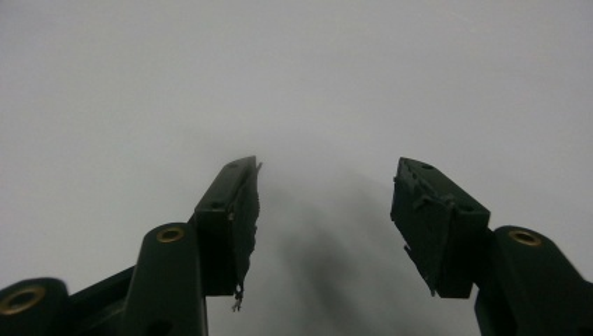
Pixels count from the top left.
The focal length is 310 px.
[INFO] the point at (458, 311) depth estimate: 11.4 centimetres.
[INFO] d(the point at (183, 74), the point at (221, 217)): 14.5 centimetres.
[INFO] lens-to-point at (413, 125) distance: 16.7 centimetres.
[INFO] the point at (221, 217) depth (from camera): 7.0 centimetres.
